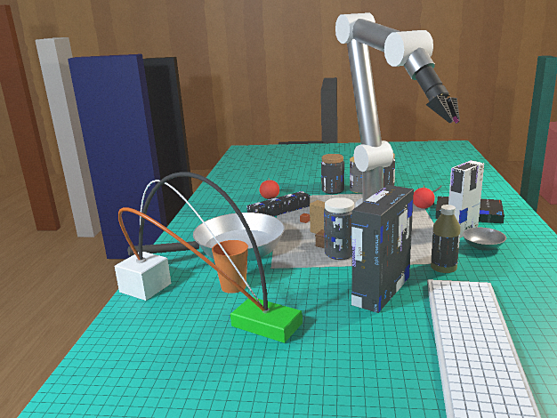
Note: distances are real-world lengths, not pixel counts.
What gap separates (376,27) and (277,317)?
77.0cm

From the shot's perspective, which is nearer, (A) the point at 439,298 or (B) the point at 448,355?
(B) the point at 448,355

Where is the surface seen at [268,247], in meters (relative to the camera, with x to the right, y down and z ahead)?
(-0.026, 0.096, 1.255)

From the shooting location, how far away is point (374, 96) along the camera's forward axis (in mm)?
1394

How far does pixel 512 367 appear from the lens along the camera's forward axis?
82.0cm

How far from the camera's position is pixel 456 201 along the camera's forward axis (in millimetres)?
1283

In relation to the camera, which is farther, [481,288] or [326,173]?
[326,173]

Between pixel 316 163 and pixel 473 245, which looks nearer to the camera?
pixel 473 245

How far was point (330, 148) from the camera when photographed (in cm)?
221.5

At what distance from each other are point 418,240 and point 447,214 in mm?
211

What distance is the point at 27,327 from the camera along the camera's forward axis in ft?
8.452

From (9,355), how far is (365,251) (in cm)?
208.3

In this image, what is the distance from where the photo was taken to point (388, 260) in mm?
1007

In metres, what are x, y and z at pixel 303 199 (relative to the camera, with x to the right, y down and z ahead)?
(0.078, -0.029, 1.554)

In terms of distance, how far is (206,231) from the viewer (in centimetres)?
137.6

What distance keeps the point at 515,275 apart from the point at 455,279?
0.136 meters

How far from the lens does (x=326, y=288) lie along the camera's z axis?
1.113 m
